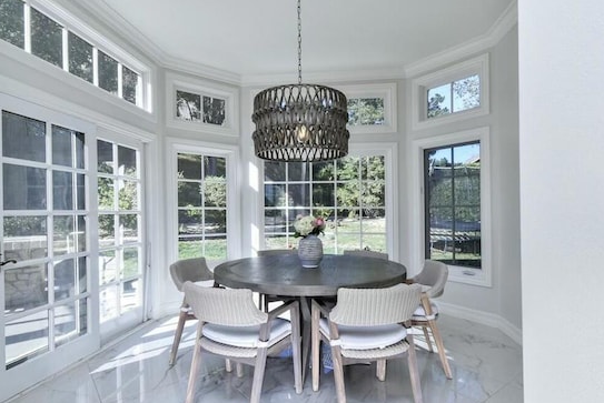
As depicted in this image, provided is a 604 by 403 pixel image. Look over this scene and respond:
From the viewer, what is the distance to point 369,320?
1.80 meters

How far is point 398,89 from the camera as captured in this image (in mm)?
4303

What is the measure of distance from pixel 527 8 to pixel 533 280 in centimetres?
55

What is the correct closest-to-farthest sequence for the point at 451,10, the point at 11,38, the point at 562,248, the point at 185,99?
the point at 562,248, the point at 11,38, the point at 451,10, the point at 185,99

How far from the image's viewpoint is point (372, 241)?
14.2ft

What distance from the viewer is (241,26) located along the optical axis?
3.24 m

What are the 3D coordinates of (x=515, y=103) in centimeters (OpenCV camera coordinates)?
(190, -87, 313)

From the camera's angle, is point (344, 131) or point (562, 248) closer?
point (562, 248)

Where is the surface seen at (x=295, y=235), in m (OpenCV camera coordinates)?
(-0.06, 0.27, 2.66)

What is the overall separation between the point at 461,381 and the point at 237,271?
174 centimetres

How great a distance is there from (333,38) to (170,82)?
1.90 meters

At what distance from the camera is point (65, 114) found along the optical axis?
2.51 metres

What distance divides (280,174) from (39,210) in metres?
2.69

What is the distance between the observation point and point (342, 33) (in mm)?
3438

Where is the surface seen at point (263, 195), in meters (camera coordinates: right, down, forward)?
(-0.52, -0.07, 4.38)

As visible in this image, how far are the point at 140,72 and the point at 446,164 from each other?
358 cm

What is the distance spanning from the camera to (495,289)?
3.50 m

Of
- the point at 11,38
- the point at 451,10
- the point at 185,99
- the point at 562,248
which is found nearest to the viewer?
the point at 562,248

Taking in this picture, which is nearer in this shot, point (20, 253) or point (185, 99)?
point (20, 253)

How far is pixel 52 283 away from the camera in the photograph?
7.78 ft

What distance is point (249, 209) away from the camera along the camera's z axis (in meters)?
4.35

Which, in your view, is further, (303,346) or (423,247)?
(423,247)

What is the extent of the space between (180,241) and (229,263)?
144cm
